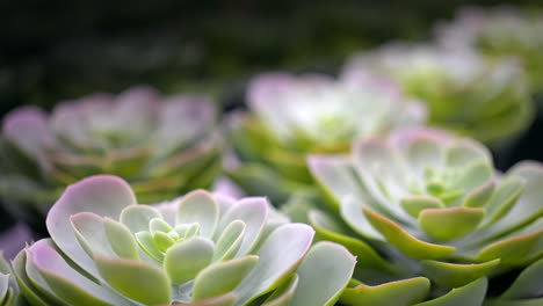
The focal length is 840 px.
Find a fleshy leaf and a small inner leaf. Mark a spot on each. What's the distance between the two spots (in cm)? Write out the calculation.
Fleshy leaf: at (86, 202), depth: about 40.2 cm
Small inner leaf: at (406, 239), depth: about 40.4 cm
Offset across the image: about 15.5 cm
Depth offset = 40.4 - 40.2 = 0.2 cm
Distance = sqrt(offset across the image^2 + depth offset^2) = sqrt(15.5^2 + 0.2^2) = 15.5 cm
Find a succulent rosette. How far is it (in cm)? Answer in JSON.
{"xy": [310, 125], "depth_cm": 59.4}
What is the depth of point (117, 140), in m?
0.550
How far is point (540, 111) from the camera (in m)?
0.824
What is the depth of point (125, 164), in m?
0.506
